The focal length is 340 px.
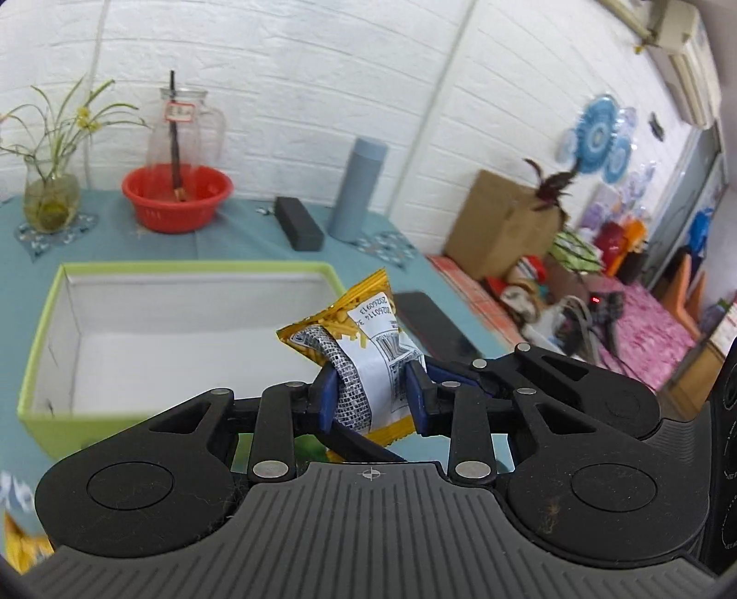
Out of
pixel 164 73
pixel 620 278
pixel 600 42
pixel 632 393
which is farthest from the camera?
pixel 620 278

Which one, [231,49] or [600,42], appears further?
[600,42]

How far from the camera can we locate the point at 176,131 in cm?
42.3

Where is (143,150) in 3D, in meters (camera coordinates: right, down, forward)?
(-0.417, -0.248, 0.478)

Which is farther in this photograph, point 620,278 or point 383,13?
point 620,278

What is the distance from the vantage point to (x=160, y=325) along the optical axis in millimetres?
300

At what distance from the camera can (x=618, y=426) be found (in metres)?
0.11

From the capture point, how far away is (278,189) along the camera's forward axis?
2.133 feet

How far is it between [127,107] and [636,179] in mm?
1843

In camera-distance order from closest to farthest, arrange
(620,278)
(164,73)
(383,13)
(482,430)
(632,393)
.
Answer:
(482,430), (632,393), (164,73), (383,13), (620,278)

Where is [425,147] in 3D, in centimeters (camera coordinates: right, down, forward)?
(11.2, -31.8, 72.1)

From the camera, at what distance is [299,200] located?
629mm

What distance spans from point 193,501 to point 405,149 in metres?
0.75

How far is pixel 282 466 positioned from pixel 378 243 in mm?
612

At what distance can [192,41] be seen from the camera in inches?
15.62

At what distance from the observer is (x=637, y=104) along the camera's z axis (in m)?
0.90

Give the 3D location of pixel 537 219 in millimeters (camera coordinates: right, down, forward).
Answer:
(407, -176, 787)

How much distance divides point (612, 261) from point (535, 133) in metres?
0.89

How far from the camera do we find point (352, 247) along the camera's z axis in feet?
2.00

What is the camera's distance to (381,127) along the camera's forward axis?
0.65m

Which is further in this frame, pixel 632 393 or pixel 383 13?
pixel 383 13

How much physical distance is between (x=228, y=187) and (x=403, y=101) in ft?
1.29

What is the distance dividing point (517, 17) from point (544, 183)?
1.423 ft
